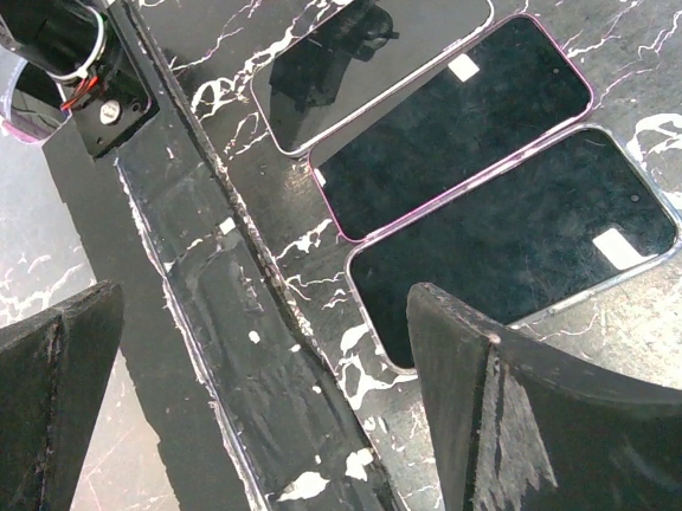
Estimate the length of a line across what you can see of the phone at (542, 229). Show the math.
True size ≈ 14.9 cm
Endpoints: (366, 314), (647, 180)
Size in pixels = sqrt((647 - 366)^2 + (314 - 180)^2) = 311 px
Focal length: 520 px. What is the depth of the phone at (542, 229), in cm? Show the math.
Distance from the camera = focal length * true size / size in pixels = 520 * 14.9 / 311 = 24.9 cm
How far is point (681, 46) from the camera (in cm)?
24.7
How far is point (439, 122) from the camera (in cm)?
28.4
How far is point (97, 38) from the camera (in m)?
0.406
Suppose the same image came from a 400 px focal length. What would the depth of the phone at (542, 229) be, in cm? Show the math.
Distance from the camera = focal length * true size / size in pixels = 400 * 14.9 / 311 = 19.2 cm
